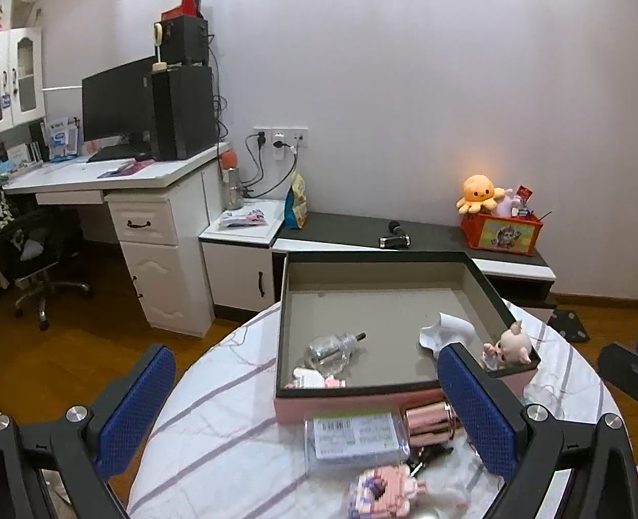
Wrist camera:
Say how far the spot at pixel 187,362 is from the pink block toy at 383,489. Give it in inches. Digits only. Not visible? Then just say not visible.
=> 46.3
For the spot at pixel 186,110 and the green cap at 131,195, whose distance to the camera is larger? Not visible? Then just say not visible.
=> not visible
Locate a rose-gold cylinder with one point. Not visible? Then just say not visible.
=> 430,425
